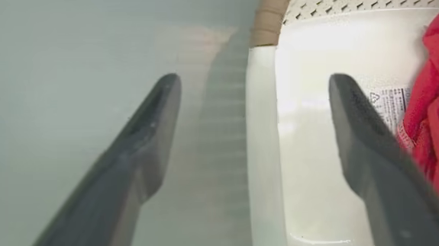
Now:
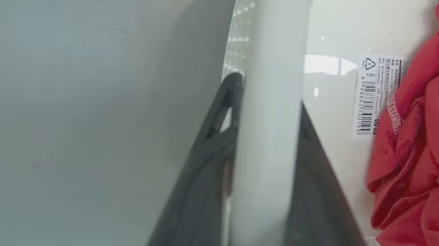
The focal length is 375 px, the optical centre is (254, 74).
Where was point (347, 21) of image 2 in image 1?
[341, 69]
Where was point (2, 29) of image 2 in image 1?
[68, 126]
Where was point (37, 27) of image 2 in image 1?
[94, 119]
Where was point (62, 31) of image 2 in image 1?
[114, 119]
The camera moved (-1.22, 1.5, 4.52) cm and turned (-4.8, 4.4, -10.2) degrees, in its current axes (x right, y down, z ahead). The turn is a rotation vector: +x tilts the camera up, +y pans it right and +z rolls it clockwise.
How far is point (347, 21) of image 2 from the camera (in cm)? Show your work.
Match in image 1: (341, 69)
Lens distortion: small
Without the rotation = (341, 69) rotated by (4.8, -4.4, 10.2) degrees = (314, 51)
Shift in x = 314 - 347 = -33 px
Pixels from centre = 314 - 254 = 60 px
Depth = (focal length * move right - pixels from centre * move ahead) / shift = (375 * (-1.22) - 60 * 4.52) / (-33) = (-457.5 - 271.2) / (-33) = -728.7 / (-33) = 22.1 cm
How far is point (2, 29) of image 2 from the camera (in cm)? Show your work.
Match in image 1: (68, 126)
Lens distortion: too large to triangulate
Depth by eye ≈ 19.8 cm
